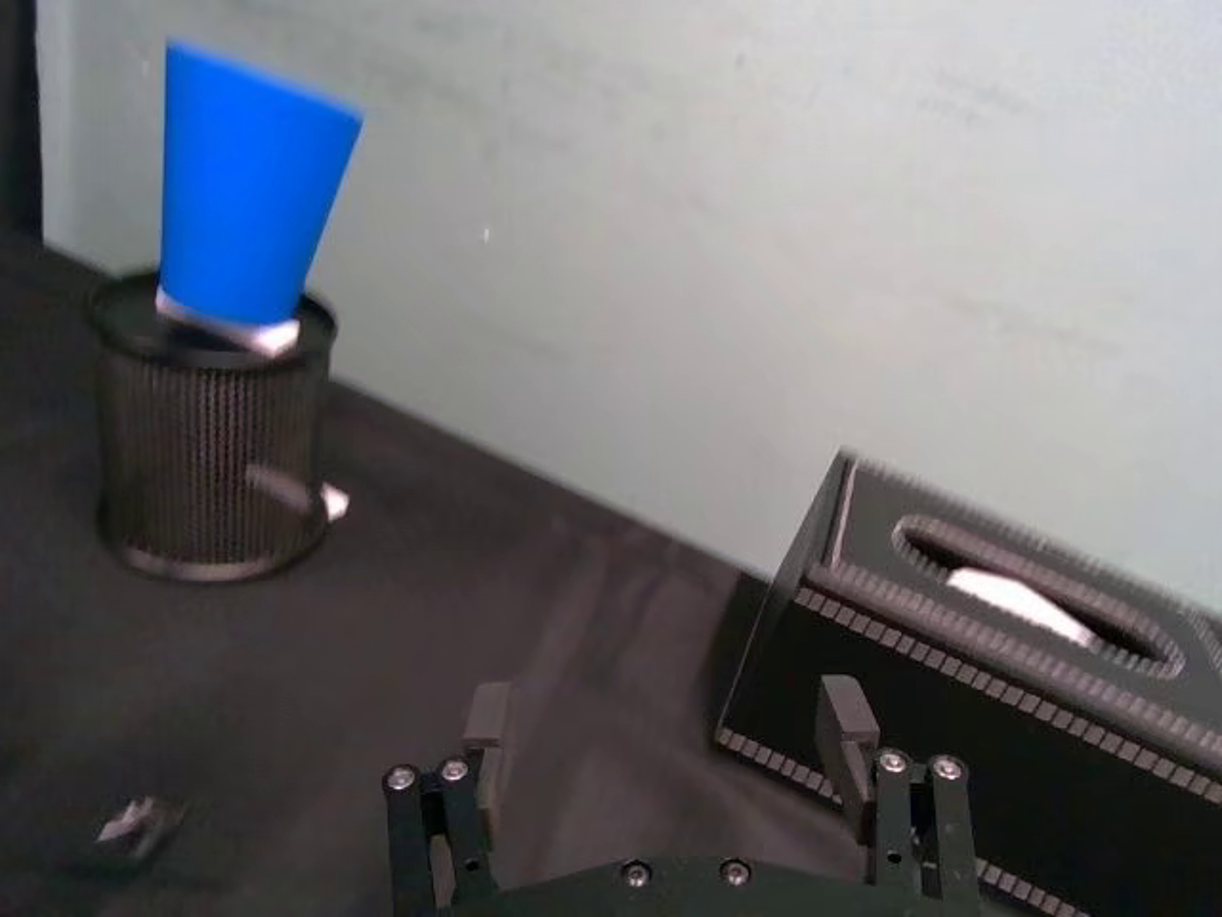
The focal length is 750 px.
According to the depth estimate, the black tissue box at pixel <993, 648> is 25 cm from the camera.
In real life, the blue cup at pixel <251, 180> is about 9 cm long.
